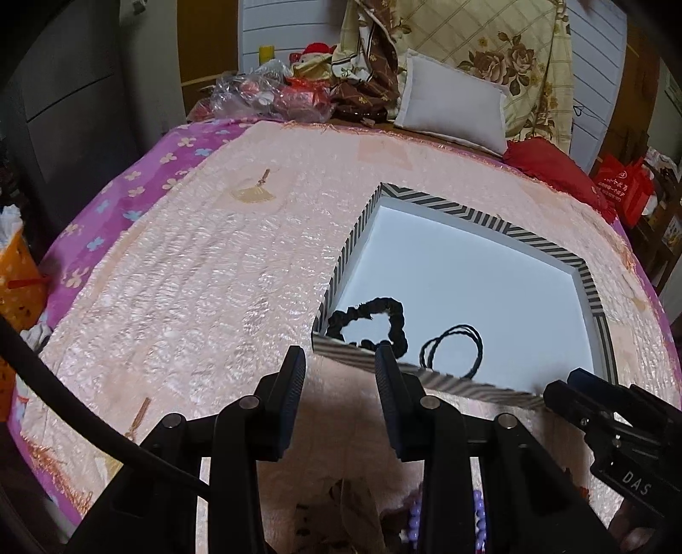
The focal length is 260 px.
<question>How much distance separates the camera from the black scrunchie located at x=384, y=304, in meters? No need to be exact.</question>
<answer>0.24 meters.</answer>
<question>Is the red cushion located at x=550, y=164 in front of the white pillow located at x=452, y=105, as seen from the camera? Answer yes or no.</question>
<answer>Yes.</answer>
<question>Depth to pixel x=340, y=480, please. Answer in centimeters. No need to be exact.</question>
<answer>14 centimeters.</answer>
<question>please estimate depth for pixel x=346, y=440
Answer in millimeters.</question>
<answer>164 millimeters.</answer>
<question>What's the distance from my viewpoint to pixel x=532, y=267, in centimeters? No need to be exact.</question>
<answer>29 centimeters.</answer>
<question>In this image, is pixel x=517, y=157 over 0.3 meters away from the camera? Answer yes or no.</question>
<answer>Yes.</answer>
